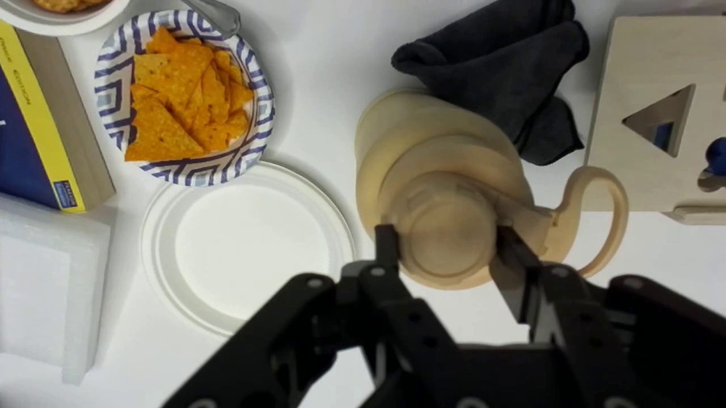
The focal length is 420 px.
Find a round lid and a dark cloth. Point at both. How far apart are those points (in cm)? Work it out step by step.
Round lid: at (442, 216), depth ≈ 15.3 cm
Dark cloth: at (492, 63), depth ≈ 30.4 cm
Gap in the image plane ≈ 12.6 cm
Depth gap = 30.4 − 15.3 = 15.1 cm
Total distance = √(gap in the image plane² + depth gap²) = √(12.6² + 15.1²) = 19.7 cm
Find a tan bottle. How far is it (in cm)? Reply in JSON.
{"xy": [442, 186], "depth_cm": 15.7}
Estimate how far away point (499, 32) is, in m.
0.347
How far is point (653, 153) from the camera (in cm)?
28.0
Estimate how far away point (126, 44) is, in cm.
34.6
